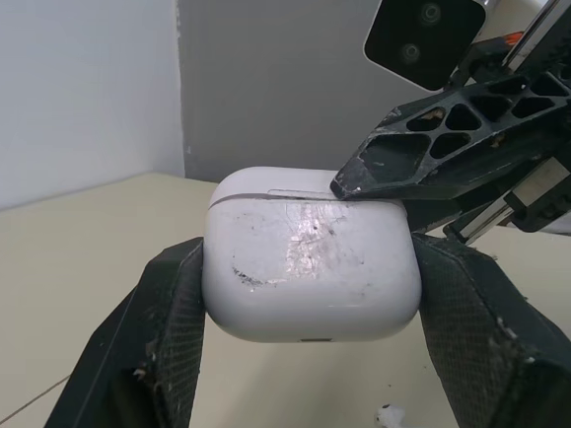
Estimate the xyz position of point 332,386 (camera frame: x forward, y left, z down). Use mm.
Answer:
(255, -31, 113)

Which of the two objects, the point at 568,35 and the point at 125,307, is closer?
the point at 125,307

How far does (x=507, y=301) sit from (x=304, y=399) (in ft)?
0.681

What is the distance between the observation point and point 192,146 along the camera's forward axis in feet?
2.866

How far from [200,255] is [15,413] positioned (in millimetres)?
228

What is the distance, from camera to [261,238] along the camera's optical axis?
0.283ft

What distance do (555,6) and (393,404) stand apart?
223 millimetres

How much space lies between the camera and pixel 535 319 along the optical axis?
2.43 inches

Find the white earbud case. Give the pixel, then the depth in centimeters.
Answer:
(309, 261), 8.4 centimeters

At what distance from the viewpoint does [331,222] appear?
9.0cm

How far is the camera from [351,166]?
0.096m

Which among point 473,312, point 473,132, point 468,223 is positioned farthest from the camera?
point 468,223

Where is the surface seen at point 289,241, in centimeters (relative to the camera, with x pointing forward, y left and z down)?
(8.6, -0.1, 0.6)

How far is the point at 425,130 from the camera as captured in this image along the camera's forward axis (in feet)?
0.323

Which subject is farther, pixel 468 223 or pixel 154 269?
pixel 468 223

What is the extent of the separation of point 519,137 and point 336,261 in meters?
0.058

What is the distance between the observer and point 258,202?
0.092 m

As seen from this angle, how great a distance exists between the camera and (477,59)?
0.131 metres
